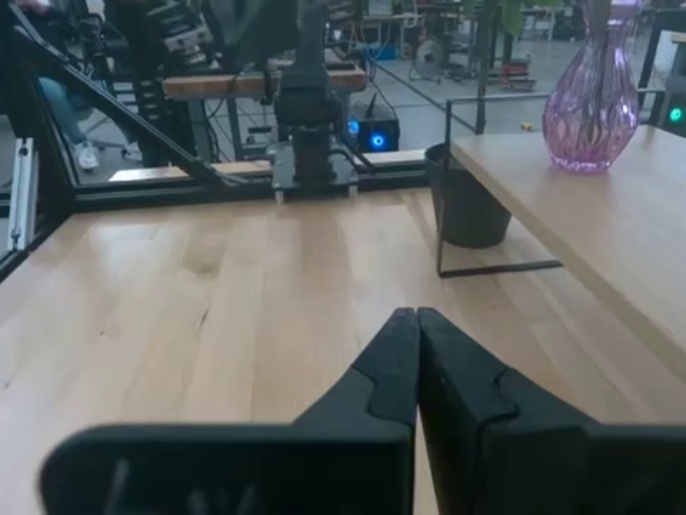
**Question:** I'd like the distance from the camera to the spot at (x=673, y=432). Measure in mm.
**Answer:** 35mm

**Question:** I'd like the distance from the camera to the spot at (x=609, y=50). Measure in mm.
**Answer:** 283mm

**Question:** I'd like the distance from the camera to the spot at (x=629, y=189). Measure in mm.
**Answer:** 280mm

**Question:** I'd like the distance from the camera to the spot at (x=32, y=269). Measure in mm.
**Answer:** 533mm

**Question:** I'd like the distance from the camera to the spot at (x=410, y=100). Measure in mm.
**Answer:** 3467mm

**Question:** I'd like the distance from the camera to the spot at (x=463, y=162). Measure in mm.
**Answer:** 373mm

